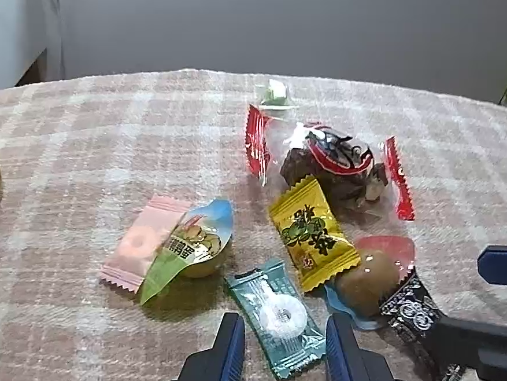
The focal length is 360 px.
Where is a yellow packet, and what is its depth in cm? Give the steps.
Location: (303, 219)
Edge pixels: (285, 245), (335, 218)
Span in pixels = √((335 − 285)² + (245 − 218)²) = 57 px
Actual span ≈ 2.4 cm
Depth = focal length × actual span / span in pixels = 360 × 2.4 / 57 = 15.2 cm
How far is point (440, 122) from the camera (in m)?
0.25
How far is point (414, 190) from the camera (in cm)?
19.6
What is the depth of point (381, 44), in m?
0.65
